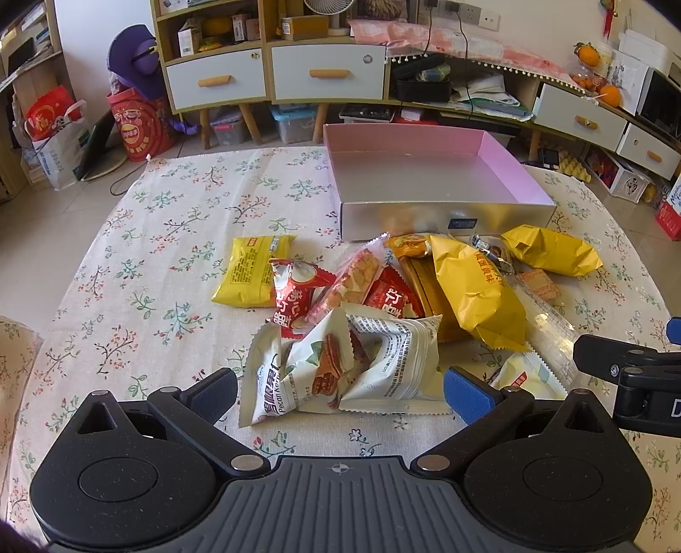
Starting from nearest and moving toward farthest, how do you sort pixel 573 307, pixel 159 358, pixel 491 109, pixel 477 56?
pixel 159 358 → pixel 573 307 → pixel 477 56 → pixel 491 109

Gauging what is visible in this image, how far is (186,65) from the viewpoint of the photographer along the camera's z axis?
78.4 cm

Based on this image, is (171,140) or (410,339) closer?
(410,339)

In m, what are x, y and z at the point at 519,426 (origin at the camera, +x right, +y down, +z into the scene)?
(0.053, 0.040, 0.079)

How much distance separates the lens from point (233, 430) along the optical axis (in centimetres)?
20.2

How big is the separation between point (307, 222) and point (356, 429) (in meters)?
0.219

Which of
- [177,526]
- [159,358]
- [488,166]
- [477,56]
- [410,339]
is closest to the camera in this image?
[177,526]

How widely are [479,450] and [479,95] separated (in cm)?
116.7

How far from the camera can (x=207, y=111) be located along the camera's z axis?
3.190 feet

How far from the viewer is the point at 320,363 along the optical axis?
183mm

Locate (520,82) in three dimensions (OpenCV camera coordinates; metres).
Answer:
(0.662, -0.782, 0.842)

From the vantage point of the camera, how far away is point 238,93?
90.0 centimetres

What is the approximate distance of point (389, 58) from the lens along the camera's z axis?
79.4cm

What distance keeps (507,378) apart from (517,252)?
0.130m

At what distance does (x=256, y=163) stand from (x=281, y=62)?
692mm

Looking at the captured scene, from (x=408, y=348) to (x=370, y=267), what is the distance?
87mm

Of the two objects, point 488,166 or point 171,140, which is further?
point 171,140

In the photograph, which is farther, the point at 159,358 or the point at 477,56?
the point at 477,56

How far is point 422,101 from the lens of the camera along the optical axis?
0.906 metres

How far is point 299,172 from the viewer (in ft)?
1.302

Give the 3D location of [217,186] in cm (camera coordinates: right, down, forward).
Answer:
(-16.5, -14.3, 38.5)

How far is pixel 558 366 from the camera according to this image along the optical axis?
209 mm

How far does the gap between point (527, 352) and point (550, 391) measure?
0.038 metres
